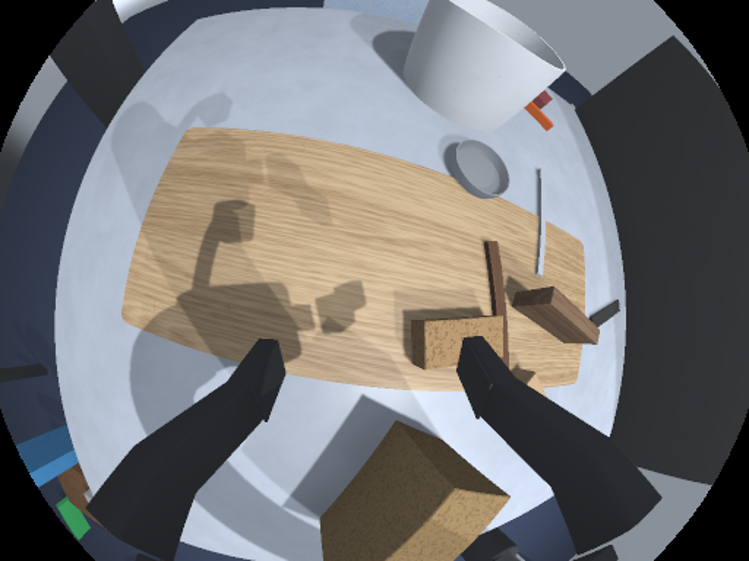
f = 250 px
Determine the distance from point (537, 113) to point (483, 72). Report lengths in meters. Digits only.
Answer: 0.252
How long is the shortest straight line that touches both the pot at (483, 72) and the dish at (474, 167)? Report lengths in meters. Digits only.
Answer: 0.040
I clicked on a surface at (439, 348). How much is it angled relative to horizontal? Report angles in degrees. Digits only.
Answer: 0
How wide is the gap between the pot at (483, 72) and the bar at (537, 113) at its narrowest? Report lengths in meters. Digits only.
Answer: 0.069
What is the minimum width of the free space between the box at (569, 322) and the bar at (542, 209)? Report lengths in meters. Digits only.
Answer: 0.038
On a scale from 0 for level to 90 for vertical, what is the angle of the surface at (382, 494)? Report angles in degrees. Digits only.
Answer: 90
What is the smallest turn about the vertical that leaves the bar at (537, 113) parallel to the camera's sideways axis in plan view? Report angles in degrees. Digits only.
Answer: 39
